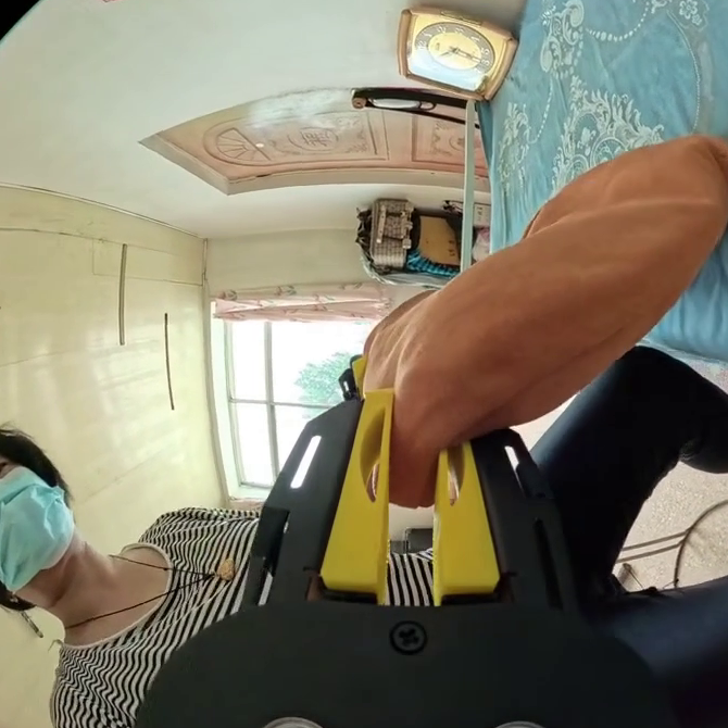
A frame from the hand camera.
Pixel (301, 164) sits 231 cm from the camera.
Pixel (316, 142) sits 196 cm from the camera.
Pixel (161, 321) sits 332 cm from the camera.
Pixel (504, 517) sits 6 cm from the camera.
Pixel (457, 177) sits 228 cm from the camera.
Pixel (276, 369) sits 435 cm from the camera.
